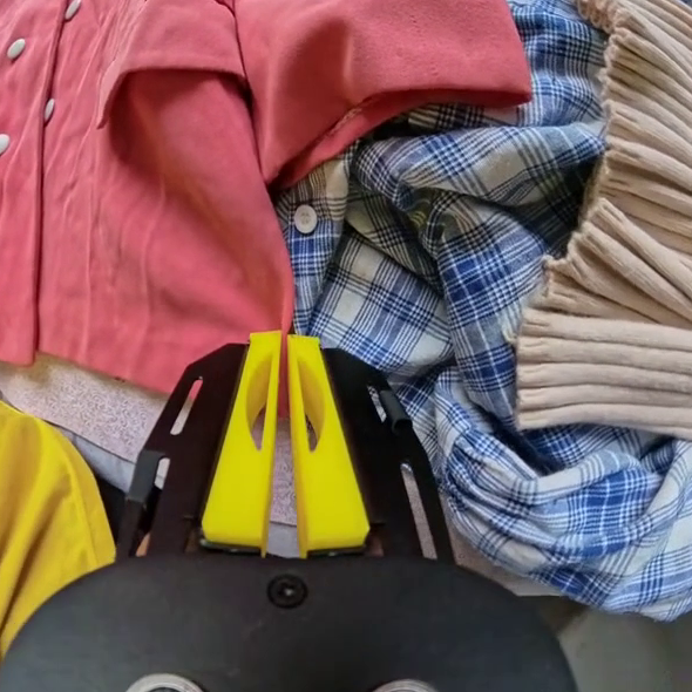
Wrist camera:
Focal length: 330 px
Tell me: the point at (x=29, y=398) or the point at (x=416, y=263), which is nearer the camera?
The point at (x=416, y=263) is closest.
Tell me: the point at (x=394, y=294) or the point at (x=292, y=127), which is nearer the camera?
The point at (x=292, y=127) is closest.
Tell me: the point at (x=414, y=409) or the point at (x=257, y=170), which is nearer the camera?
The point at (x=257, y=170) is closest.
Estimate the distance between the camera and the point at (x=209, y=123). (Unit: centimeters)
11.6 centimetres, roughly.
Distance of the point at (x=209, y=123) relative to the point at (x=29, y=398)? (Unit: centimeters)
Approximately 27.9 centimetres.
